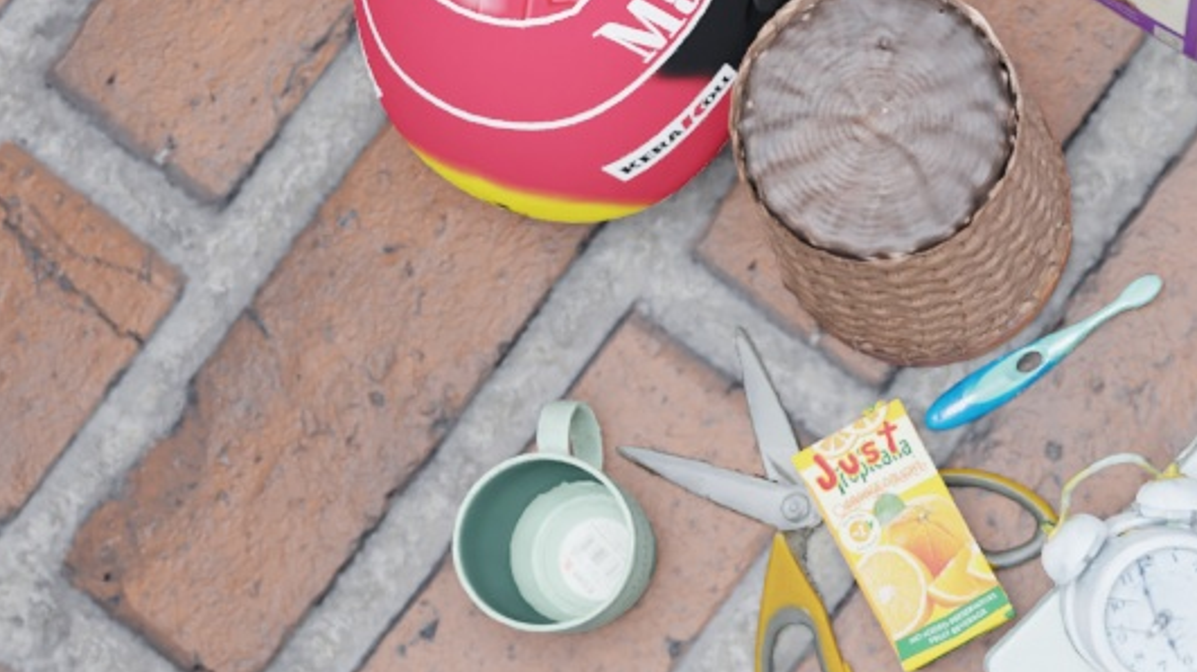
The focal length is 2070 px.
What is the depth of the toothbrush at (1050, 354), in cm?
101.9
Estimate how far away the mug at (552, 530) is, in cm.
98.6
